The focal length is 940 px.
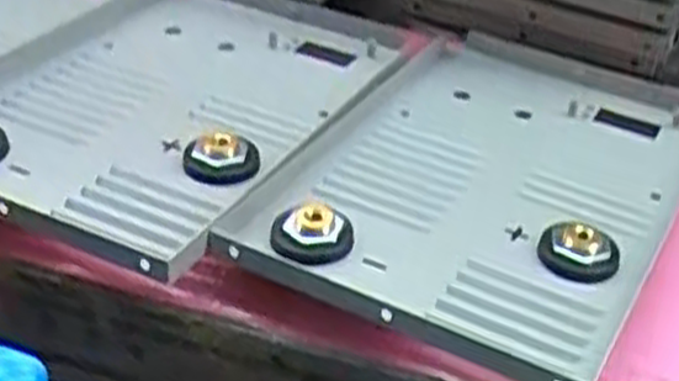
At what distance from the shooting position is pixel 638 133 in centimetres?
54.6

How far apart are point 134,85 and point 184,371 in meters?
0.180

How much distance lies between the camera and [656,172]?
0.517 metres

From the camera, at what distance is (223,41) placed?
0.595 meters

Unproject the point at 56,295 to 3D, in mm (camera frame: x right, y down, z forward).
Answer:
(-135, 50, 456)

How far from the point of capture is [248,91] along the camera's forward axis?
55.2cm

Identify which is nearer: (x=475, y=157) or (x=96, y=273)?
(x=96, y=273)

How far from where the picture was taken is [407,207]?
18.63 inches

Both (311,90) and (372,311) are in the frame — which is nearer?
(372,311)

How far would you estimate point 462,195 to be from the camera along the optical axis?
48.8 centimetres

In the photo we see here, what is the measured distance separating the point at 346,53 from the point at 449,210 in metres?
0.156

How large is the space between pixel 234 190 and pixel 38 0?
0.836 ft

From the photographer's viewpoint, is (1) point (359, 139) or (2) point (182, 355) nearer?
(2) point (182, 355)

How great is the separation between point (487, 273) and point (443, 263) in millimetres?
21

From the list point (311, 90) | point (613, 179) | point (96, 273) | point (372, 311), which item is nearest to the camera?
point (372, 311)

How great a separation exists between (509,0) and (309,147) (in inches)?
7.35

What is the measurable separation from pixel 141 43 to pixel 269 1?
0.089 meters

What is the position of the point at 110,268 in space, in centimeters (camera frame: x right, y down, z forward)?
(-10.4, 3.6, 43.5)

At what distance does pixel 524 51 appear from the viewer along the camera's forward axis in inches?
23.83

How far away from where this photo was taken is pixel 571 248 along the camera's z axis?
1.422 feet

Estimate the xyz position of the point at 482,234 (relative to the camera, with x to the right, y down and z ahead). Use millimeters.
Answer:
(69, 21, 451)

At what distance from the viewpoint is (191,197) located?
45.8 cm

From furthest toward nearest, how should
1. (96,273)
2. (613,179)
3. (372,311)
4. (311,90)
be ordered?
(311,90), (613,179), (96,273), (372,311)
